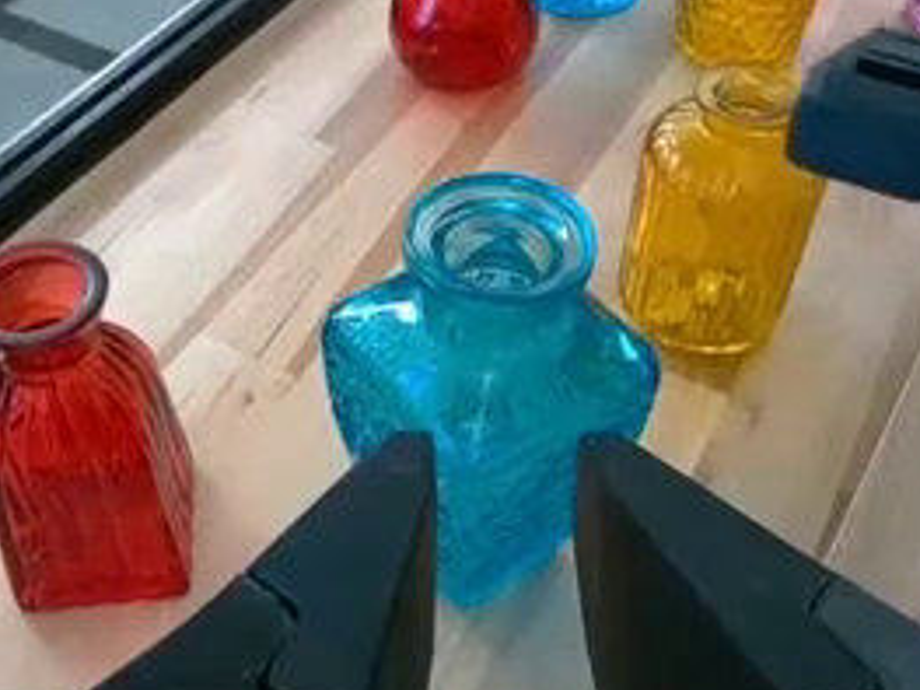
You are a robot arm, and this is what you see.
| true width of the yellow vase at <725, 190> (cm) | 5.9 |
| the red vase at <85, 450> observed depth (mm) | 298 |
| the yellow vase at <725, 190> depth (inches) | 14.2 |
